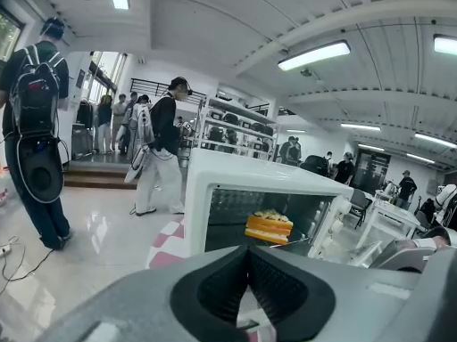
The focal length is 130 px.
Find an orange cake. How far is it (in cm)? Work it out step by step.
Position in the image: (270, 226)
Opposite edges: (247, 219), (290, 231)
Span in pixels = √((290 − 247)² + (231 − 219)²) = 45 px
Real span ≈ 11.0 cm
Distance = focal length × real span ÷ span in pixels = 130 × 11.0 ÷ 45 = 31.8 cm
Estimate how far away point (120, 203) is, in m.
1.457
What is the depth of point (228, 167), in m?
0.190
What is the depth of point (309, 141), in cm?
460.9
